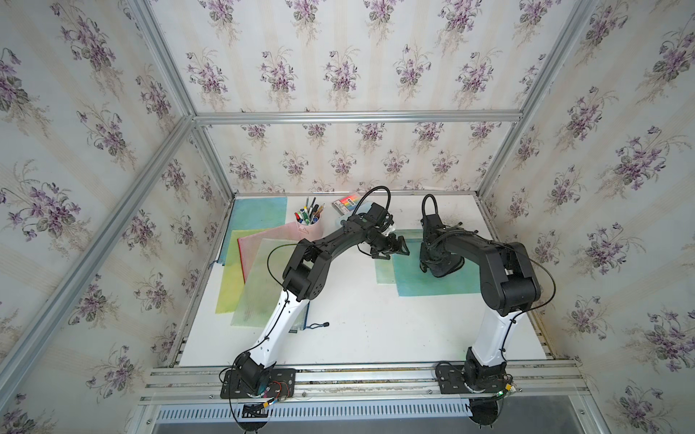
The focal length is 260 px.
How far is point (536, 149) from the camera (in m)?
0.944
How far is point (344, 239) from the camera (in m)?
0.707
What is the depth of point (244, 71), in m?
0.868
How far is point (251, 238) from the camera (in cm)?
106.2
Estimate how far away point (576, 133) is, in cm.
78.8
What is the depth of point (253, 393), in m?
0.672
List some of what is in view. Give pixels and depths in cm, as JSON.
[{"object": "blue mesh document bag", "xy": [246, 214], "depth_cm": 116.0}, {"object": "yellow mesh document bag", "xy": [232, 284], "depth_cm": 94.1}, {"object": "aluminium mounting rail", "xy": [546, 382], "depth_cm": 76.2}]
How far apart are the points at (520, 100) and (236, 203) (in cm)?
120.0
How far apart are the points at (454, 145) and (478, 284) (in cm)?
71.3
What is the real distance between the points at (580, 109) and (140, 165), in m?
1.276
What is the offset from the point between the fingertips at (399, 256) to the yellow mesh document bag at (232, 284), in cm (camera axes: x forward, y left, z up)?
-3.9, 60.4, -9.5
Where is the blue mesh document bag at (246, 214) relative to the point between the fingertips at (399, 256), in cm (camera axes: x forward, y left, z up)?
18.1, 63.7, 15.9
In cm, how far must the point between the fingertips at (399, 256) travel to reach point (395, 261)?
4.1
